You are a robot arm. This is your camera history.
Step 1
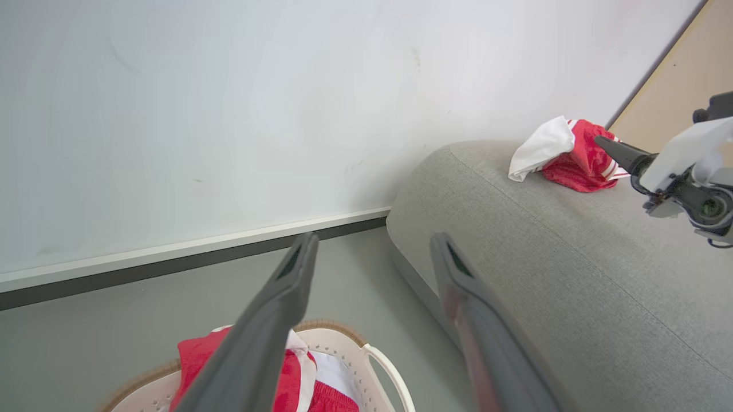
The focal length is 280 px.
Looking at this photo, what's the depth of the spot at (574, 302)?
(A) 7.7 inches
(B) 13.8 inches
(B) 13.8 inches
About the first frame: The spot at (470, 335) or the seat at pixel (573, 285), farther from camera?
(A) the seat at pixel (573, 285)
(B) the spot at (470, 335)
(A) the seat at pixel (573, 285)
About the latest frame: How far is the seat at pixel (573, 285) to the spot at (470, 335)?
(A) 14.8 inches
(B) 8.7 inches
(A) 14.8 inches
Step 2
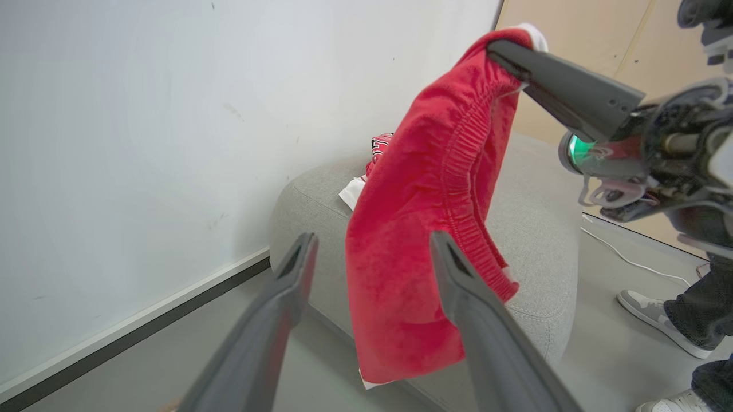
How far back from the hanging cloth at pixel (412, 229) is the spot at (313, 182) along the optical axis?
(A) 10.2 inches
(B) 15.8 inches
(B) 15.8 inches
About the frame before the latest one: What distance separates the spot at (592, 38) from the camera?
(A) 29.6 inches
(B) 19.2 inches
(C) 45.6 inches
(A) 29.6 inches
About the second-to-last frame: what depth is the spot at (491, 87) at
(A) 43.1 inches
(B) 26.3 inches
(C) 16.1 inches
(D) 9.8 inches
(B) 26.3 inches
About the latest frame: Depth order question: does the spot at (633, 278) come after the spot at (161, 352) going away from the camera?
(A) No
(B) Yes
(B) Yes
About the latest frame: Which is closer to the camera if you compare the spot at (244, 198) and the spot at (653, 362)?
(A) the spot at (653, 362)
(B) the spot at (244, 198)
(B) the spot at (244, 198)
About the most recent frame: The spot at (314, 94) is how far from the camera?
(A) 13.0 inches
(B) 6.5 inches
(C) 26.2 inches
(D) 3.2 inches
(C) 26.2 inches
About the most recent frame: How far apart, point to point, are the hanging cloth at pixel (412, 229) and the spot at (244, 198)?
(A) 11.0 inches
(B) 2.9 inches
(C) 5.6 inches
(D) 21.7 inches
(D) 21.7 inches
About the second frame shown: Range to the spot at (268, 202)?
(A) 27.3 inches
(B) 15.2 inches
(A) 27.3 inches
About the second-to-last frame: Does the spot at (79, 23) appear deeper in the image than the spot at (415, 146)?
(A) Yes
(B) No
(B) No
